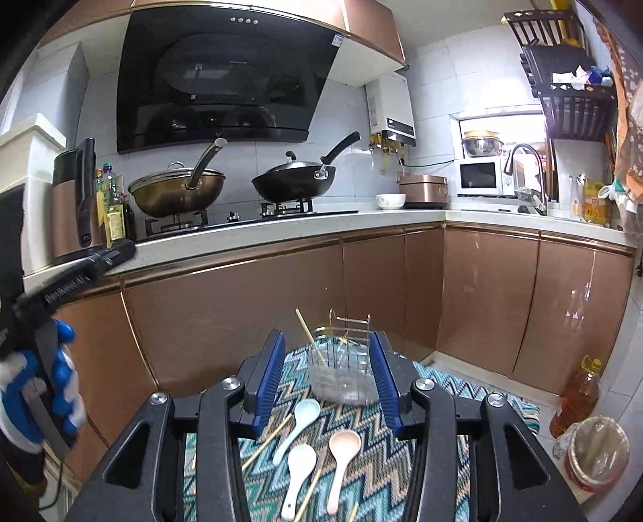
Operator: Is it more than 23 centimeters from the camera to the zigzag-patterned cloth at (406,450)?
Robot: yes
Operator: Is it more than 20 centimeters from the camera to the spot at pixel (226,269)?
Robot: yes
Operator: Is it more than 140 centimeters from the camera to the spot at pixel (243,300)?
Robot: no
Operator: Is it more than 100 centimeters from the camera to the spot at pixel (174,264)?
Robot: no
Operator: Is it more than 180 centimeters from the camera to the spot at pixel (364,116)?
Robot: no
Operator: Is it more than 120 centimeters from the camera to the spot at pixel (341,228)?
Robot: no
